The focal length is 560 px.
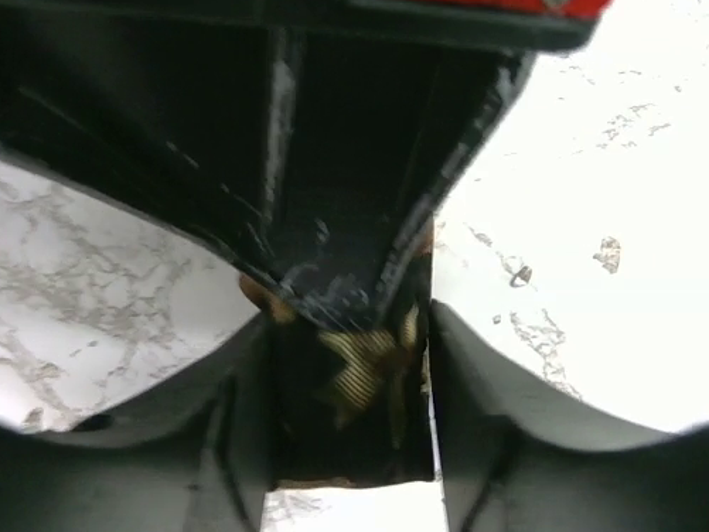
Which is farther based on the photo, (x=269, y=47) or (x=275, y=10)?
(x=269, y=47)

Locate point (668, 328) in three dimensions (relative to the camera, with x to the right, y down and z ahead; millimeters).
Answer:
(93, 19, 163)

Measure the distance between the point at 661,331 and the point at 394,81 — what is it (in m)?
0.135

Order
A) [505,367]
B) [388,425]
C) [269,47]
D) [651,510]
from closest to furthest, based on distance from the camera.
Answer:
1. [651,510]
2. [269,47]
3. [505,367]
4. [388,425]

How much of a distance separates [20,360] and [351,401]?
10.1 cm

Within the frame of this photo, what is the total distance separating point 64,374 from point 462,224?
0.121 metres

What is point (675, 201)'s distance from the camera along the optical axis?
0.489ft

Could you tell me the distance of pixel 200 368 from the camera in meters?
0.099

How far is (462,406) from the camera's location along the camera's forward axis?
0.104 m

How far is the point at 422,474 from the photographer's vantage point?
132 mm

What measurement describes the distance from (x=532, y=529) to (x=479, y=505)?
0.028 meters

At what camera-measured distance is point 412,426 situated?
0.423ft

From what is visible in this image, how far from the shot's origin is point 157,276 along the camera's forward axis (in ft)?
0.498

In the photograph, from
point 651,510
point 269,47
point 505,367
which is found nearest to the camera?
point 651,510

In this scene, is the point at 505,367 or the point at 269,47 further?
the point at 505,367

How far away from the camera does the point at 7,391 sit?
0.163 meters

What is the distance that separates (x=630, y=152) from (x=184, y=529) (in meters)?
0.135

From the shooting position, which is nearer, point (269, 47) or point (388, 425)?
point (269, 47)

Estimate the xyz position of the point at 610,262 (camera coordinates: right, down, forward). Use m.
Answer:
(0.072, -0.001, 0.155)

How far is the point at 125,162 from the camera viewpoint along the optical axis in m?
0.078

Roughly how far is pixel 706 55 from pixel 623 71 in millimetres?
21

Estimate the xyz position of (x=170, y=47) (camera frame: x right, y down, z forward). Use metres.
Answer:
(-0.022, -0.026, 0.065)

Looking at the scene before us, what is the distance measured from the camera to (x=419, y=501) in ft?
0.597
